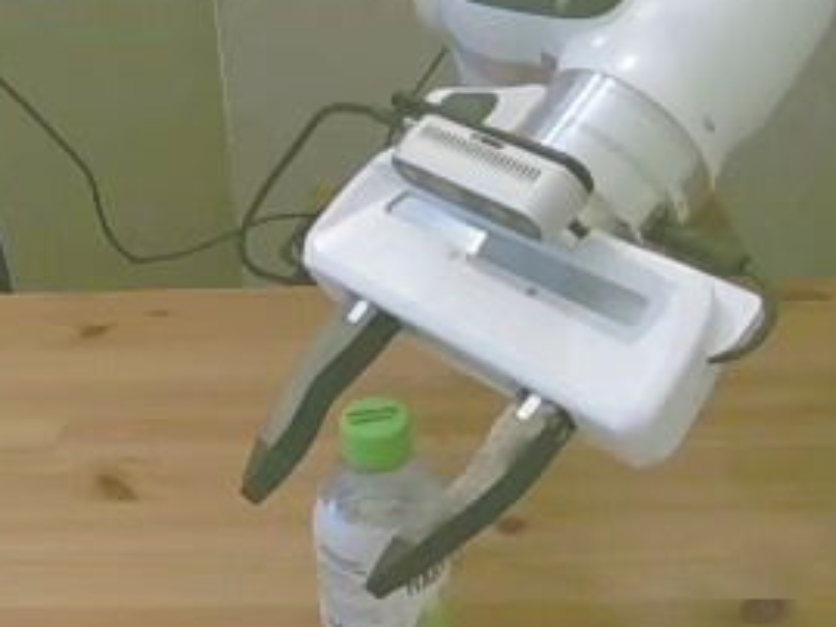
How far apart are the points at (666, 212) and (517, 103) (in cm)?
8.0
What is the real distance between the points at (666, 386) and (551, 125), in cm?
12.5
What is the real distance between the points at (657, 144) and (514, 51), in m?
0.097
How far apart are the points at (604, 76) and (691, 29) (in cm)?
4.1
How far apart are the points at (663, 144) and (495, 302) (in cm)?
9.4
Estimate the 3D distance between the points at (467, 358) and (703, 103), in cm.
14.5
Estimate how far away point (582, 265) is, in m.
0.494
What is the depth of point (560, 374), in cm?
46.8
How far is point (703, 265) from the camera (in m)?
0.486
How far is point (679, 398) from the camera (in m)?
0.461
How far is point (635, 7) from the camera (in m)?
0.518
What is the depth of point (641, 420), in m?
0.449
